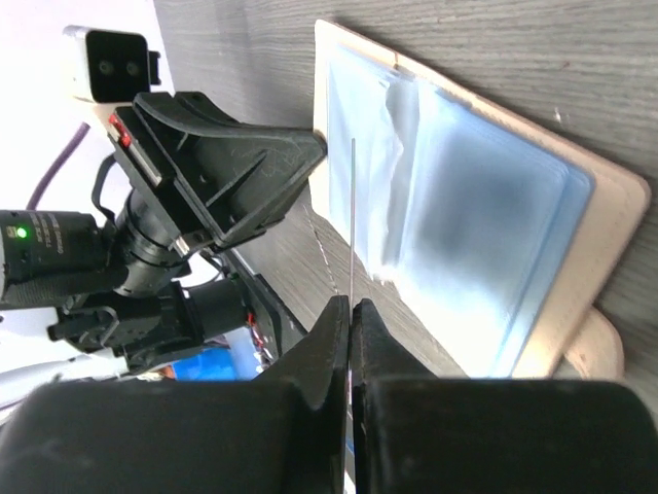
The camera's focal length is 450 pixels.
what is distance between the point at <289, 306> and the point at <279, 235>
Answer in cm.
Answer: ~7.5 cm
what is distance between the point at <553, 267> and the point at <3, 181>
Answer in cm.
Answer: ~72.7 cm
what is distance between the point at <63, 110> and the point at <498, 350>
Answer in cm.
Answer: ~67.8 cm
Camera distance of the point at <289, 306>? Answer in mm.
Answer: Approximately 413 mm.
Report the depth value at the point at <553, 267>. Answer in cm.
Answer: It's about 12.8 cm away.
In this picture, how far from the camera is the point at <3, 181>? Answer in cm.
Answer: Its depth is about 63.6 cm.
